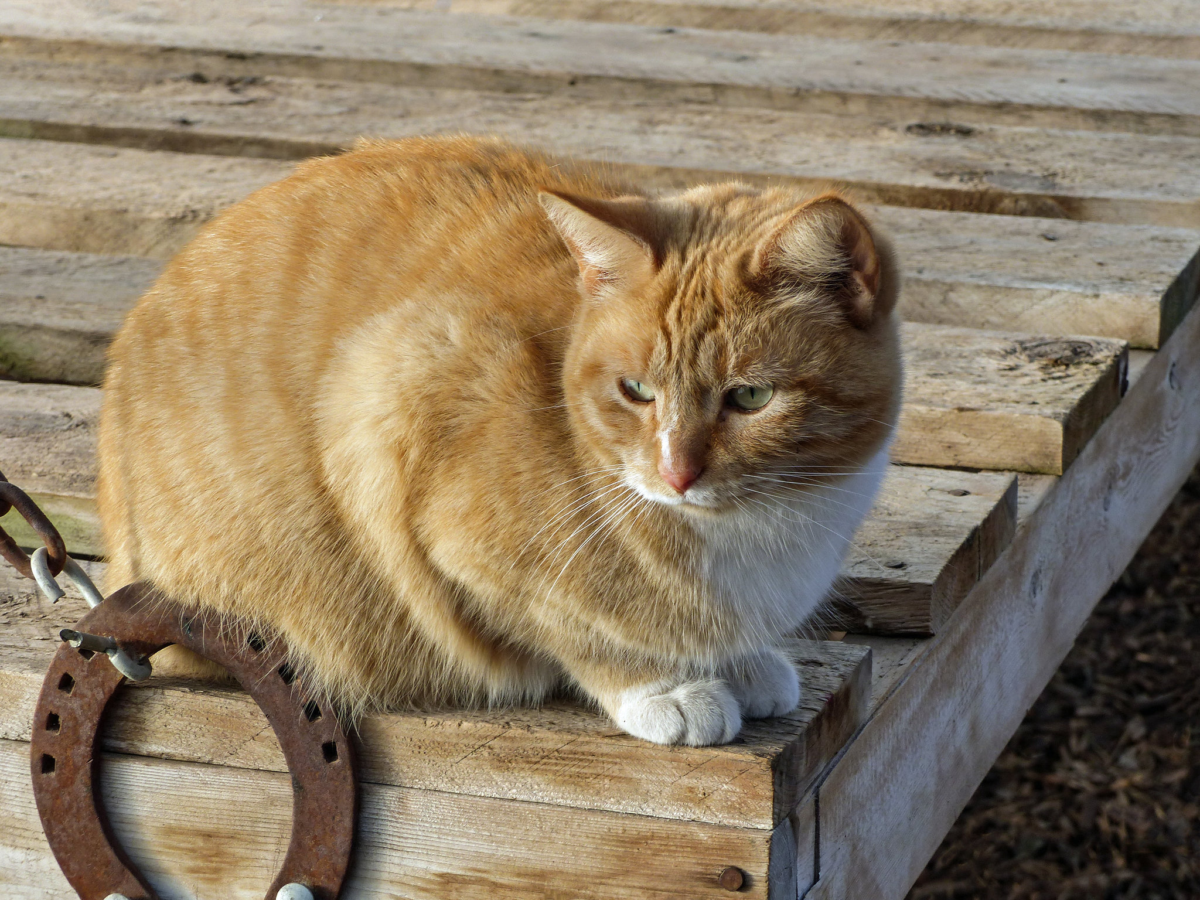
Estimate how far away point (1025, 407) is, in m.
2.92
